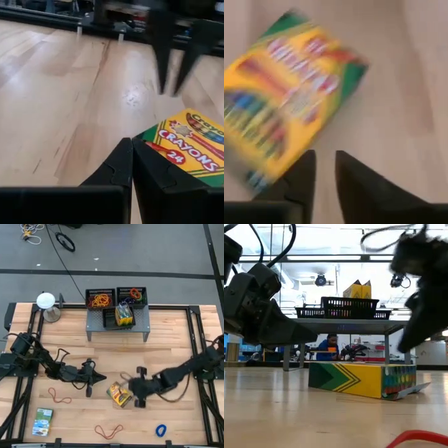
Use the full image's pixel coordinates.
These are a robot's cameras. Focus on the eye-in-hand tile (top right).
Question: You're looking through the wrist camera. How would you move to aim straight at the crayon box near (276, 93) in millimeters? Answer in JSON. Count right and up as positive.
Answer: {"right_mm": -30, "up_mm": 24}

Question: What's the distance to the crayon box near (276, 93) from the camera position in millimeters? Answer in JSON.
Answer: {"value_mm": 137}

